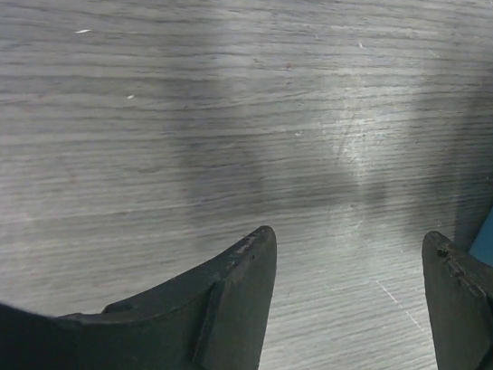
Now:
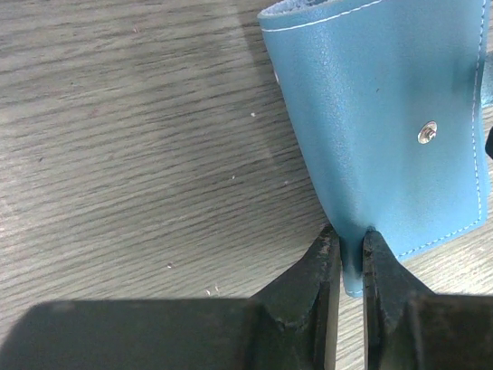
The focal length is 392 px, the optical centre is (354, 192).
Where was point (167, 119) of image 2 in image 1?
[473, 135]
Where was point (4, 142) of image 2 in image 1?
[408, 129]
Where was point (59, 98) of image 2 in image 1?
[438, 111]
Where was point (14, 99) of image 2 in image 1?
[421, 107]
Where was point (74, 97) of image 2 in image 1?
[443, 112]
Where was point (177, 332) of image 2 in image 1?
on the gripper
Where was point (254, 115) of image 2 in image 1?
out of view
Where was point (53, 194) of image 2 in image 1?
[412, 163]
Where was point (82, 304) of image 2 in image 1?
on the gripper
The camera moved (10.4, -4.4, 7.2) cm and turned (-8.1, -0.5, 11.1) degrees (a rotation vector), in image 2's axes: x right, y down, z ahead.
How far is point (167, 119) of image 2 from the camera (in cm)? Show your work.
Same point in image 1: (473, 135)
Lens distortion: small
With the camera's turn undone = (473, 135) rotated by (8.1, 0.5, -11.1) degrees = (462, 54)
Disparity in x = 462 − 167 = 295 px
Pixels from centre = 462 − 354 = 108 px
Depth = (focal length × move right − pixels from centre × move ahead) ÷ disparity = (392 × 10.4 − 108 × 7.2) ÷ 295 = (4076.8 − 777.6) ÷ 295 = 3299.2 ÷ 295 = 11.2 cm
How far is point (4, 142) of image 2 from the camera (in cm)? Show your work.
Same point in image 1: (408, 129)
Lens distortion: small
With the camera's turn undone = (408, 129) rotated by (8.1, 0.5, -11.1) degrees = (394, 61)
Disparity in x = 394 − 4 = 390 px
Pixels from centre = 394 − 354 = 40 px
Depth = (focal length × move right − pixels from centre × move ahead) ÷ disparity = (392 × 10.4 − 40 × 7.2) ÷ 390 = (4076.8 − 288) ÷ 390 = 3788.8 ÷ 390 = 9.7 cm
